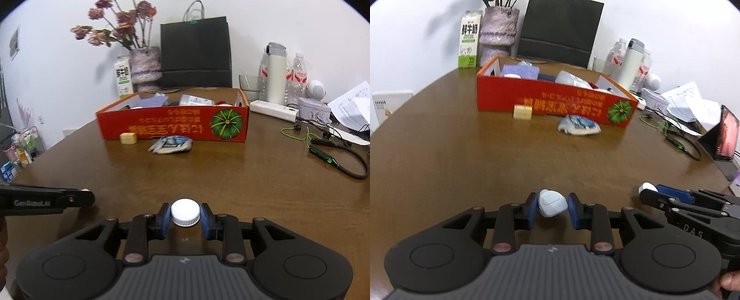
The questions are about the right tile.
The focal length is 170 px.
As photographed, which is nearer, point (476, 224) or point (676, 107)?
point (476, 224)

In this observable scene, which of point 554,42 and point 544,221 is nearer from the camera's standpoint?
point 544,221

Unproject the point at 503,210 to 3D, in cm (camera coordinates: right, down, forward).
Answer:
(-2.9, 3.2, 9.4)

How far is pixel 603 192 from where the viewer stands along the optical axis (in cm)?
20.5

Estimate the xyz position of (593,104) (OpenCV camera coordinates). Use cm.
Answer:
(7.7, -9.6, 31.6)

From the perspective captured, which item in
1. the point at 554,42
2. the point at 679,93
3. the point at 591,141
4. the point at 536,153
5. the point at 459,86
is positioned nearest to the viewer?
the point at 536,153

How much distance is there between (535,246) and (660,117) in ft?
2.05

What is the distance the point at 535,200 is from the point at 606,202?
0.10 metres

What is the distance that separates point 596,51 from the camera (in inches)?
23.78

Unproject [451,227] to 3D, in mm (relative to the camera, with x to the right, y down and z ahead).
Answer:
(-53, 38, 73)

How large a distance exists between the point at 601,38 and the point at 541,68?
0.34 m

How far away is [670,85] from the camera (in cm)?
67.3

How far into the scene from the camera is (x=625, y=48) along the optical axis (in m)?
0.56

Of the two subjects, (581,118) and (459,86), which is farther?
(459,86)

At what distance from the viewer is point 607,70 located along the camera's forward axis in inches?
23.28

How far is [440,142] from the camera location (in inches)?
8.25

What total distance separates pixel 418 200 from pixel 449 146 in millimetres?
94

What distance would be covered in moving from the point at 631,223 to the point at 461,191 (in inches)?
6.37

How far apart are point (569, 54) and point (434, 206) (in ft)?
1.89

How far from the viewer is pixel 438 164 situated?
181mm

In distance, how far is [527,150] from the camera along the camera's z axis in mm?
236

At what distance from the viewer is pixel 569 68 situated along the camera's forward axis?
0.46m

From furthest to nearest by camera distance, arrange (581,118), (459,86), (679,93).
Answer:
(679,93) → (459,86) → (581,118)
